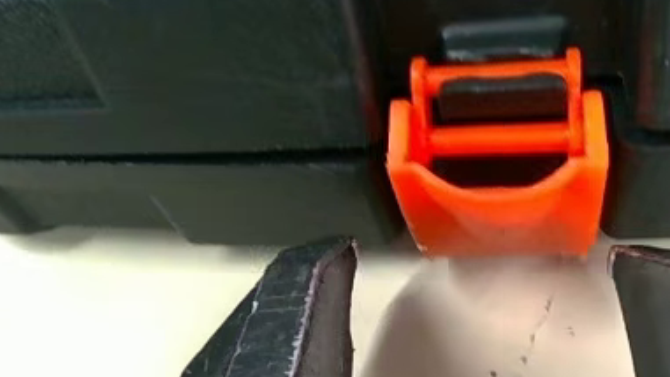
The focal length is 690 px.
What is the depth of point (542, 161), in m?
0.089
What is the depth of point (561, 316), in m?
0.117
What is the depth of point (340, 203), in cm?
10.2
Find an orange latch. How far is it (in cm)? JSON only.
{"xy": [546, 217], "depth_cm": 9.0}
